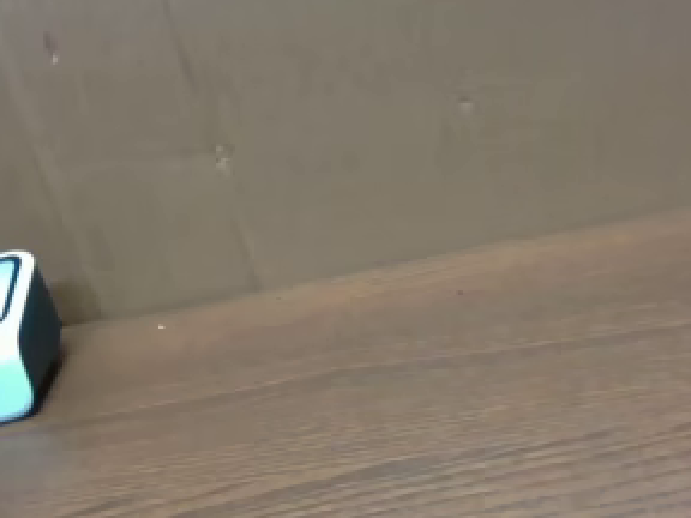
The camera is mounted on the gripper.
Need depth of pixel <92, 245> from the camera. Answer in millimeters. 661 millimeters, roughly.
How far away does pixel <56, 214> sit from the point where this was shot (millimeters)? Maybe 652 millimeters.
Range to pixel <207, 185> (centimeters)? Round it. Close to 63 centimeters.
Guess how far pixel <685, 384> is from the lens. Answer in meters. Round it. Maybe 0.40 meters.
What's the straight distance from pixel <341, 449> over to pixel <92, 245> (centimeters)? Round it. Close to 34 centimeters.
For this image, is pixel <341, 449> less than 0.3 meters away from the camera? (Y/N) N
